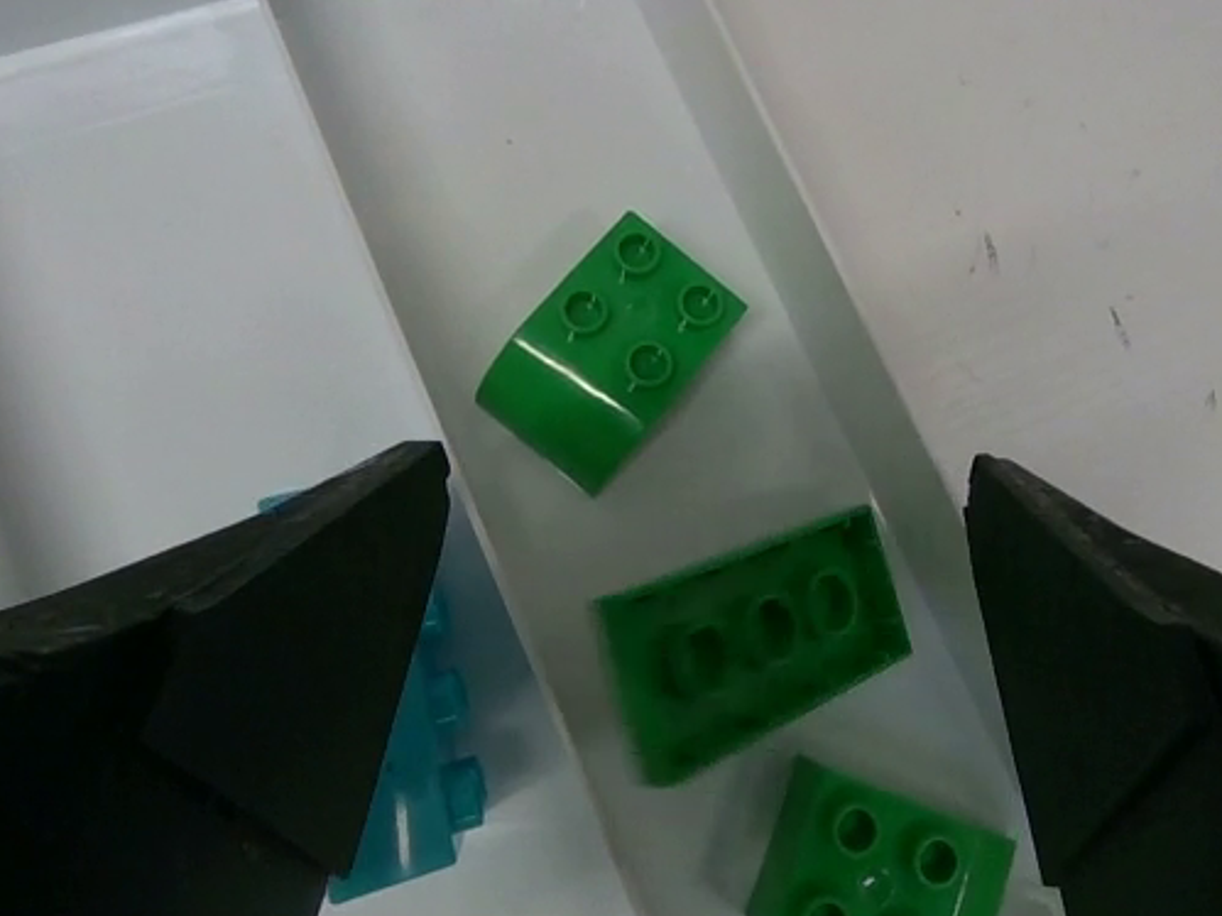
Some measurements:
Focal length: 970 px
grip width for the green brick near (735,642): 1.3 inches
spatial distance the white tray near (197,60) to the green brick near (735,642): 6.5 inches
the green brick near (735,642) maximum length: 2.3 inches
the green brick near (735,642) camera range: 7.1 inches
